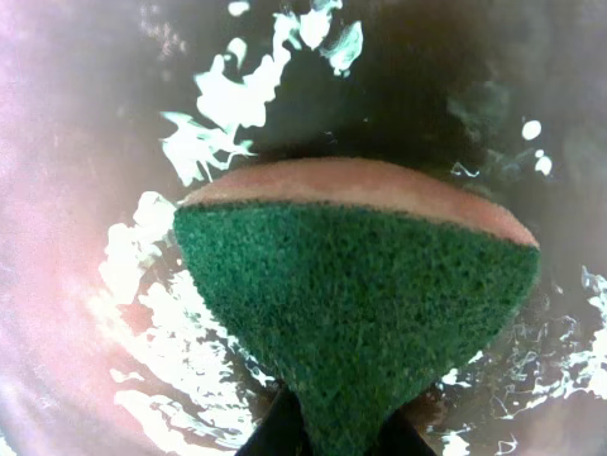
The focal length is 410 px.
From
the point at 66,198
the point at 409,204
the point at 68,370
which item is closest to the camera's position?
the point at 409,204

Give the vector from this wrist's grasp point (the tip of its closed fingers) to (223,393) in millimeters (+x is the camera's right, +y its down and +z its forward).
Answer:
(-28, 9, 15)

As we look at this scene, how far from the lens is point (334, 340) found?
0.220 feet

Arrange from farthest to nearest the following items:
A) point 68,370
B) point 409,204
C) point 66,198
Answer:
point 68,370 → point 66,198 → point 409,204

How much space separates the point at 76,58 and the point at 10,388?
0.306 ft

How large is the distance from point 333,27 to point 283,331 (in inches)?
2.10

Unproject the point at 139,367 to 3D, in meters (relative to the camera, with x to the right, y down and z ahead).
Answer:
(-0.042, 0.037, 0.110)

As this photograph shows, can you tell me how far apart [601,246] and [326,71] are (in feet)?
0.219

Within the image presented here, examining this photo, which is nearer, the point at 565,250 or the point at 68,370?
the point at 565,250

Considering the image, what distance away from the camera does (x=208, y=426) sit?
0.116m

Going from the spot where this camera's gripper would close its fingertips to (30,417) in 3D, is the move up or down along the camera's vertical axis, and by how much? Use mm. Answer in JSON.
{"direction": "down", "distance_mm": 20}

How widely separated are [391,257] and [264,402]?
0.066 metres

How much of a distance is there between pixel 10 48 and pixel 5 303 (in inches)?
2.41

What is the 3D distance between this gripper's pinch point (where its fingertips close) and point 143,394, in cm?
5.5

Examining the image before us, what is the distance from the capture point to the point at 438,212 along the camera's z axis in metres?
0.064

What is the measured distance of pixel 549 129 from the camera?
0.073m

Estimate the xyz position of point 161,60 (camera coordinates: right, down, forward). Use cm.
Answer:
(-2.6, -3.1, 7.8)

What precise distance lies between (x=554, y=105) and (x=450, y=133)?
19mm

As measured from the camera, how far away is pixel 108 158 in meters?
0.087

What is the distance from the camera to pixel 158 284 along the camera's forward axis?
3.89 inches

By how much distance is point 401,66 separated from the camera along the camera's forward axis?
0.238ft

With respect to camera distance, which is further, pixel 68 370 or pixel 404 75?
pixel 68 370

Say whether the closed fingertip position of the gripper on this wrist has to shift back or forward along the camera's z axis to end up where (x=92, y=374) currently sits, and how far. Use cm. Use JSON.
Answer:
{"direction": "forward", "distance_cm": 1.9}

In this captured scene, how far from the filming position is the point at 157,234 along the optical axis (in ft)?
0.306

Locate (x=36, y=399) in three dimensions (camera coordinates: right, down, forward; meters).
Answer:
(-0.074, 0.048, 0.120)

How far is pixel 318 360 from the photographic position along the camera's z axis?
0.069 m

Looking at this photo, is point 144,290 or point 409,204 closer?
point 409,204
